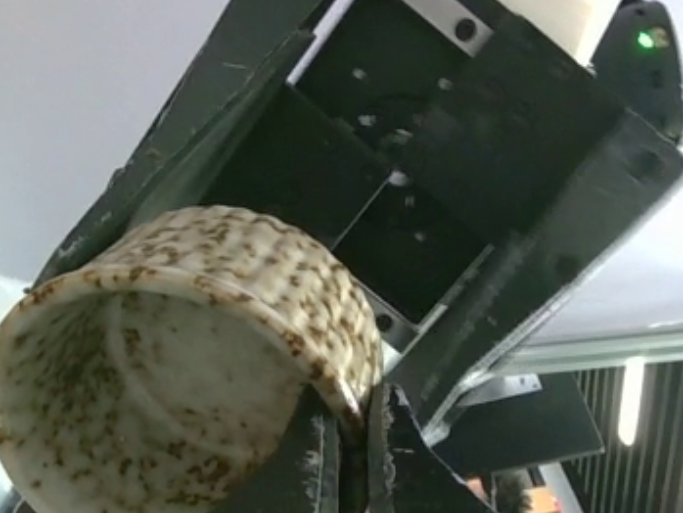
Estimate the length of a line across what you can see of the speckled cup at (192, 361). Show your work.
Actual size ≈ 7.5 cm
Edges: (6, 473), (345, 269)
Apparent size = √((345 − 6)² + (473 − 269)²) = 396 px
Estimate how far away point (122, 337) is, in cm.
16.5
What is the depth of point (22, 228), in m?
0.768
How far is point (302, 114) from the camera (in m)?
0.208
